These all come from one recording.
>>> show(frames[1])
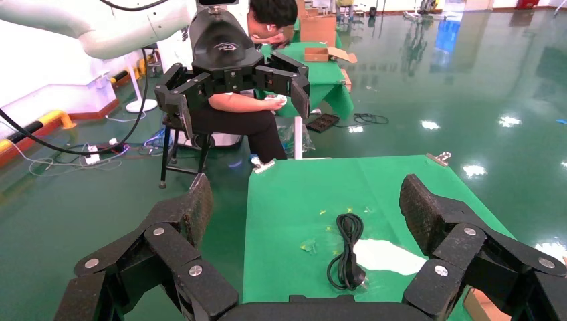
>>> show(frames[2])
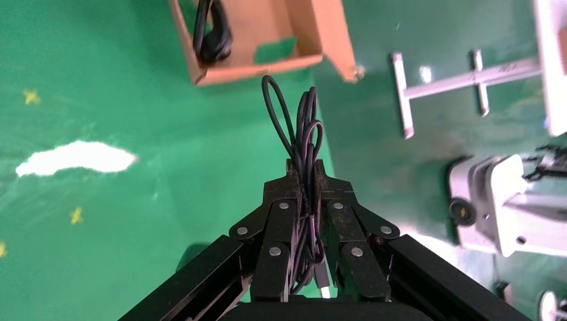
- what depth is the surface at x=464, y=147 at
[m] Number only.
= 1.92
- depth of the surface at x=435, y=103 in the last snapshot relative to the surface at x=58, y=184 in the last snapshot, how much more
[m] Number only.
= 1.48
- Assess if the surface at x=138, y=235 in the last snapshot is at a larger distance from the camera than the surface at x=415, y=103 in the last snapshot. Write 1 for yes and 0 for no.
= 0
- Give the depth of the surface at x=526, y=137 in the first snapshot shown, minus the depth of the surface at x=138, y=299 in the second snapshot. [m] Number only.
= 1.88
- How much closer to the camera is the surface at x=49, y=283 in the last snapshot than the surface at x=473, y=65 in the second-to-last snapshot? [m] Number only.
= 3.27
